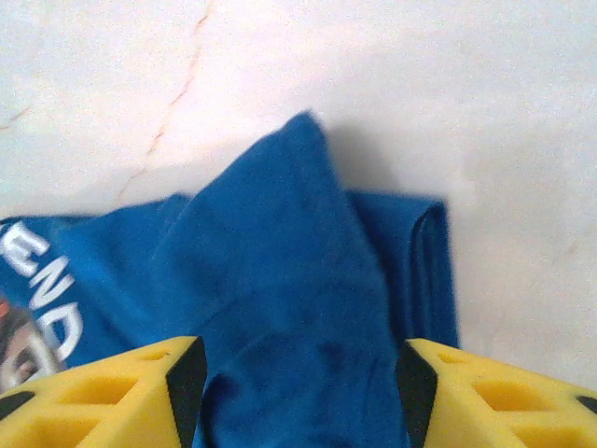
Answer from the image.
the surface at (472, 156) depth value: 12.1 cm
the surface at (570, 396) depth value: 6.3 cm
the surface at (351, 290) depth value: 12.4 cm
